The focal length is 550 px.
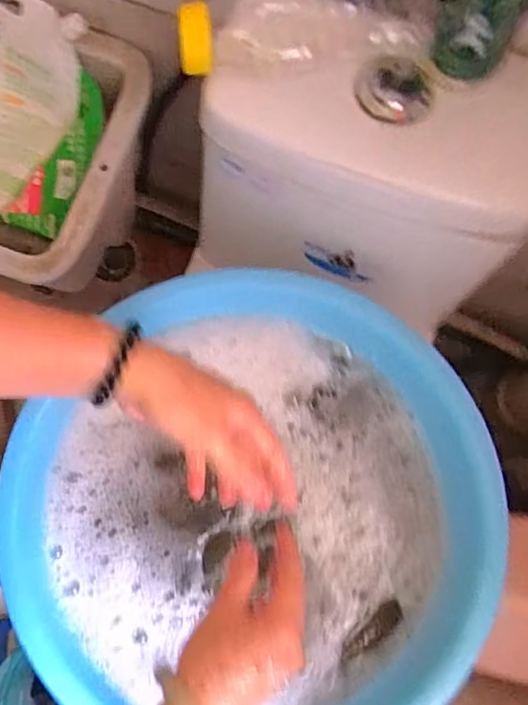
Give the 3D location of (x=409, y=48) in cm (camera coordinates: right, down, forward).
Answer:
(12.8, -27.1, 53.2)

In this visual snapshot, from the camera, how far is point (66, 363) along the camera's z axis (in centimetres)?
31.4

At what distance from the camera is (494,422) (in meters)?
1.110

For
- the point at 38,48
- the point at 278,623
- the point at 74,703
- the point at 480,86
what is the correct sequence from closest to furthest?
the point at 278,623 < the point at 74,703 < the point at 480,86 < the point at 38,48

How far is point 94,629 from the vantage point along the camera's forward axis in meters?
0.485

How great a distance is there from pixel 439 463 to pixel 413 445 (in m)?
0.031

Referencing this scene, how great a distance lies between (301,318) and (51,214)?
419mm

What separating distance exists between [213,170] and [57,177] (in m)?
0.282

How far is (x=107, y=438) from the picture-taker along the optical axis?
1.747 ft

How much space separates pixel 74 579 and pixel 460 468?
1.277ft

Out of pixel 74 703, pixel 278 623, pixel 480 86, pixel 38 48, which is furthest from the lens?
pixel 38 48

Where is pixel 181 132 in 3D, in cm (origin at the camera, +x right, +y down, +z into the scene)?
(-13.8, -35.4, 90.9)

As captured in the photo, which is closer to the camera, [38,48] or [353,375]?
[353,375]

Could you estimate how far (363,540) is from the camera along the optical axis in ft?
1.729

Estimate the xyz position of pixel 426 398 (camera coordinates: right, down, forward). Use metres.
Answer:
(0.163, 0.049, 0.574)

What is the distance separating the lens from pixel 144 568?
508 millimetres

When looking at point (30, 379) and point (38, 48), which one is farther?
point (38, 48)

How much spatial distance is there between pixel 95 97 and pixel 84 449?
1.614 ft

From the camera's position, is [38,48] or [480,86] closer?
[480,86]

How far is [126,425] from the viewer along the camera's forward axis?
1.757 feet

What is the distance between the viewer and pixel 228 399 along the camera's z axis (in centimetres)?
35.0

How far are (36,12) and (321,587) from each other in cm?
77.6

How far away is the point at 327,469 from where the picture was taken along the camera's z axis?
21.44 inches
